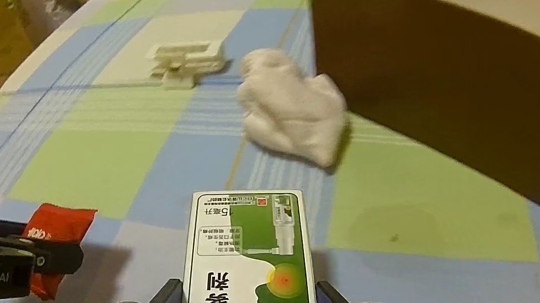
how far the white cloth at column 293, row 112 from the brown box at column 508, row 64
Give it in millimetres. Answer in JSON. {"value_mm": 147}
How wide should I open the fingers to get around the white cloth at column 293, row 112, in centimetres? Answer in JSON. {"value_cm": 8.2}
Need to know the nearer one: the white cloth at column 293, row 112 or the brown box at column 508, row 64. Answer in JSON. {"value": "brown box"}
